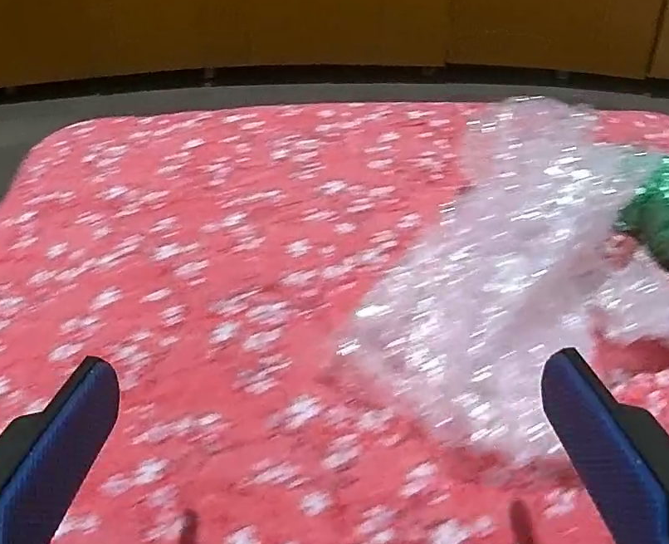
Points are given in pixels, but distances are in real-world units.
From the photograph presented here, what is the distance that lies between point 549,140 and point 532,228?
4.5cm

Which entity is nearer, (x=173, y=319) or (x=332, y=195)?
(x=173, y=319)

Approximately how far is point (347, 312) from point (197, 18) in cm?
139.8

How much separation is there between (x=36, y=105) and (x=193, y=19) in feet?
2.084

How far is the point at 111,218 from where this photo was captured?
0.264m

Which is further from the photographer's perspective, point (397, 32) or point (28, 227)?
point (397, 32)

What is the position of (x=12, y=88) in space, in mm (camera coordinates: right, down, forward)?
(-1144, -614, 1462)

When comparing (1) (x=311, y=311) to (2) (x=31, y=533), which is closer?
(2) (x=31, y=533)

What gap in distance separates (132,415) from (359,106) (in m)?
0.266

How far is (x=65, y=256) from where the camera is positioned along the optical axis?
0.242m

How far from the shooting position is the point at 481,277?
0.594 feet

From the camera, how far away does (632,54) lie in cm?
146.1

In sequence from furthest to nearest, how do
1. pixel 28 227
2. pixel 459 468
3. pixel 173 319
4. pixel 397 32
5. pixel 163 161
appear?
pixel 397 32, pixel 163 161, pixel 28 227, pixel 173 319, pixel 459 468

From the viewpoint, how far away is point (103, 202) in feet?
0.901

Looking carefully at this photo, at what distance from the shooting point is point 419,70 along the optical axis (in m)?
1.599

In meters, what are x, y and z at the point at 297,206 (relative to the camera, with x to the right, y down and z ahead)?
(-0.020, -0.035, 0.273)

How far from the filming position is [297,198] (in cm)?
27.8

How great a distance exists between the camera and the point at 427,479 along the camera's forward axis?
0.165 m

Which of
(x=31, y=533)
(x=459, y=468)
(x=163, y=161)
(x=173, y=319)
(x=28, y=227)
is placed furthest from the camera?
(x=163, y=161)

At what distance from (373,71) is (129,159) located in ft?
4.684

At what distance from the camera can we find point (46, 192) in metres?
0.281

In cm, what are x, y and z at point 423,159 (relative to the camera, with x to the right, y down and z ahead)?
(5.5, -6.9, 30.6)

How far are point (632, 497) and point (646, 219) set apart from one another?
0.217m
